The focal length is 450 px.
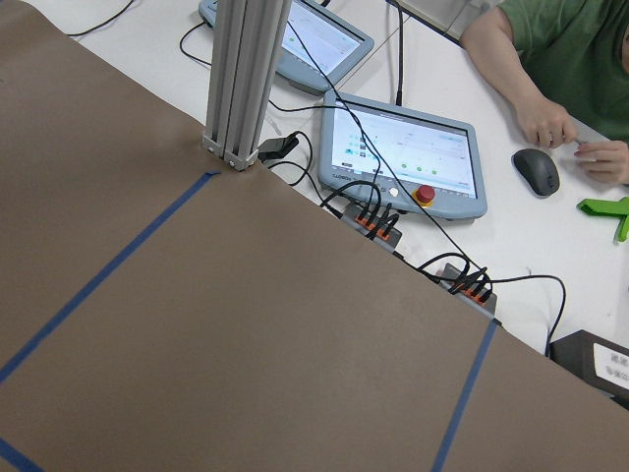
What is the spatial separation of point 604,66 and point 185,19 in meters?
0.917

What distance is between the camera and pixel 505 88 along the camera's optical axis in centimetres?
97.3

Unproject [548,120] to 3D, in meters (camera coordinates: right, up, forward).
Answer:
(0.468, 0.229, 0.911)

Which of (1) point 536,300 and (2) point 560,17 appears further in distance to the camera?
(2) point 560,17

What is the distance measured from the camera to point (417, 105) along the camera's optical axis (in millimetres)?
908

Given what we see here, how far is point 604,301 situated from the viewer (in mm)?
776

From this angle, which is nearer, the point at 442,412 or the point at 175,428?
the point at 175,428

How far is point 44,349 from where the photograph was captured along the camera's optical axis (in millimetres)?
427

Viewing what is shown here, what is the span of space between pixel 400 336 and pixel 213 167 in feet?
1.020

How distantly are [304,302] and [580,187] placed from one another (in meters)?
0.696

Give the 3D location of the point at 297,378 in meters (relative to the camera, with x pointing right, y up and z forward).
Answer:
(-0.019, -0.150, 0.475)

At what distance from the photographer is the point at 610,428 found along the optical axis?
1.773ft

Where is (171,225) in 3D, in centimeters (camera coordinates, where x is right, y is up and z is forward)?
(-16.6, 1.0, 52.4)

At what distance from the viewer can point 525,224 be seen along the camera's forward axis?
0.821 m

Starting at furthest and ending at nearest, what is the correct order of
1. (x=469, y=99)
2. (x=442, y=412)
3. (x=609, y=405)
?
(x=469, y=99) > (x=609, y=405) > (x=442, y=412)

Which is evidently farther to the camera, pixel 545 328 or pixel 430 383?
pixel 545 328

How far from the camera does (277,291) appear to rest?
518mm

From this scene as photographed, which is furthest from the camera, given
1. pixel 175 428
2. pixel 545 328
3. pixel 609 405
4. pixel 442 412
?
pixel 545 328

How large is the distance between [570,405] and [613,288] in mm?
353

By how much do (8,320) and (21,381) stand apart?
61mm

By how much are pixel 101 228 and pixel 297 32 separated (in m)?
0.575

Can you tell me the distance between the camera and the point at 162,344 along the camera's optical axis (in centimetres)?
45.7

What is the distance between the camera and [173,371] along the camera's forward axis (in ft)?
1.466
